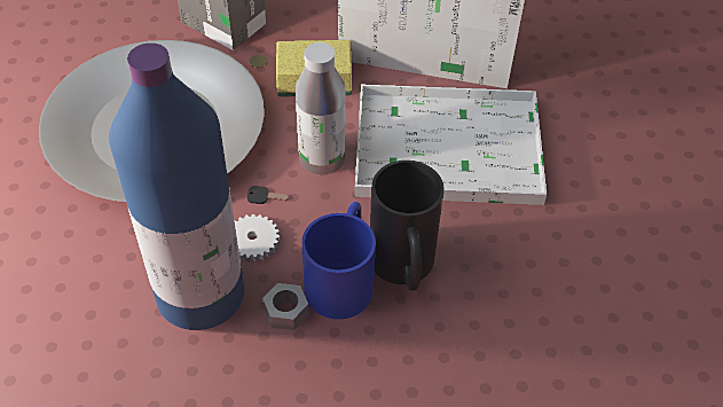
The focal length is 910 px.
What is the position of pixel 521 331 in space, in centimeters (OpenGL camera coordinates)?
(15.4, -12.3, -87.9)

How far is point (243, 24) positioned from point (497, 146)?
0.345m

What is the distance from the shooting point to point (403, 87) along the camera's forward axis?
1.061 meters

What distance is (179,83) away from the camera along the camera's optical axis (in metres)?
0.684

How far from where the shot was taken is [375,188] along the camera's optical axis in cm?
85.7

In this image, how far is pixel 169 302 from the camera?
2.761 ft

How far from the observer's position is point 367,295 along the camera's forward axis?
2.873ft

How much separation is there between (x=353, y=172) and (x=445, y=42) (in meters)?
0.191

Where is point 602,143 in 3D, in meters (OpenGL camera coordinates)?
(0.269, 0.067, -1.034)

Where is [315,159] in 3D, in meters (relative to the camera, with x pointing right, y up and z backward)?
(-0.049, 0.047, -0.980)

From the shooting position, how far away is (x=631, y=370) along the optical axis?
85.6 cm

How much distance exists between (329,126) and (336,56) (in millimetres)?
150

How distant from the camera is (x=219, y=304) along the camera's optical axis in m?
0.852

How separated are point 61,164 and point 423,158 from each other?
39.4 cm

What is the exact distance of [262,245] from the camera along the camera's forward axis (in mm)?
926

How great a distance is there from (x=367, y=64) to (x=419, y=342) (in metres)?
0.386

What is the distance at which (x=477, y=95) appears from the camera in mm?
1066
